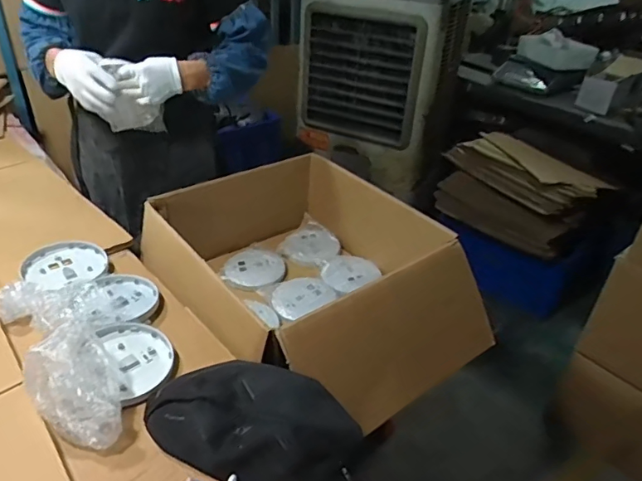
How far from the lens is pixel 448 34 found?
176.5 centimetres

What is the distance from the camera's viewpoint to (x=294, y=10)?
90.14 inches

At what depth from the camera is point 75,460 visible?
0.58 m

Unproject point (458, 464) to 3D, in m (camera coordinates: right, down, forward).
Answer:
(0.353, 0.578, 1.272)

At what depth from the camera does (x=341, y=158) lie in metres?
2.08

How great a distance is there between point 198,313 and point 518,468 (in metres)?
0.93

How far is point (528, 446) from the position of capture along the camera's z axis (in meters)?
1.25

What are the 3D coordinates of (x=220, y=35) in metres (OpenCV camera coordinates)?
(-0.206, -0.420, 1.011)

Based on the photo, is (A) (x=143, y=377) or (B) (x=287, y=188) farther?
(B) (x=287, y=188)

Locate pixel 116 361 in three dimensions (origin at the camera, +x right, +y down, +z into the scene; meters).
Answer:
(-0.297, 0.175, 0.717)

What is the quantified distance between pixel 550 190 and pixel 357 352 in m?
1.00

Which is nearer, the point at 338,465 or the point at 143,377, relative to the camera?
the point at 338,465

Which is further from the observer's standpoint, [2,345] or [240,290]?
[240,290]

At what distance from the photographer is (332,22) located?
187.5 centimetres

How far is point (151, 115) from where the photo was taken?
100.6cm

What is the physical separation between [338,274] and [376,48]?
1115 mm

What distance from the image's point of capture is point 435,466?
1282 millimetres

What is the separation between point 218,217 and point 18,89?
105.6 cm

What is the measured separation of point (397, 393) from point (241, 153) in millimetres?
1431

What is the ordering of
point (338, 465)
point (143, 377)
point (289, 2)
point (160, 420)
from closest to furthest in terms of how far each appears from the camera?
point (338, 465), point (160, 420), point (143, 377), point (289, 2)

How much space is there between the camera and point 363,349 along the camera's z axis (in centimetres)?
74.6

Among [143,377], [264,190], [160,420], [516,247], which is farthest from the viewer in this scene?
[516,247]

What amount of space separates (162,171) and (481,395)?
0.98m
